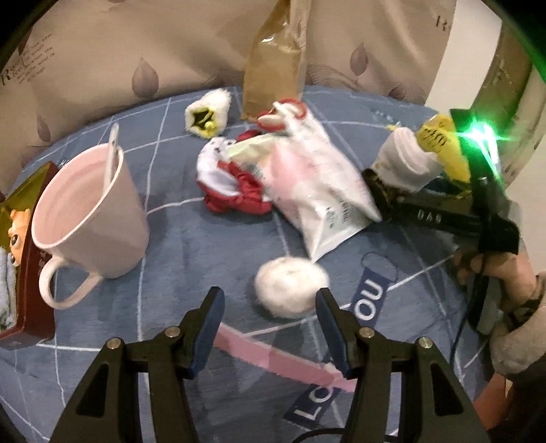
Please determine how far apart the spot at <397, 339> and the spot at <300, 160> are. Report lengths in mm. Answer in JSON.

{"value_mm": 163}

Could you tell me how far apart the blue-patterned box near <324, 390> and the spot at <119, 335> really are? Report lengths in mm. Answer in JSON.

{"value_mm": null}

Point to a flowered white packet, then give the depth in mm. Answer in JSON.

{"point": [317, 190], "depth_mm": 142}

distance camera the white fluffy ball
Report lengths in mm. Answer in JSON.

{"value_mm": 122}

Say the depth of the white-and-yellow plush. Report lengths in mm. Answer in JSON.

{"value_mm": 220}

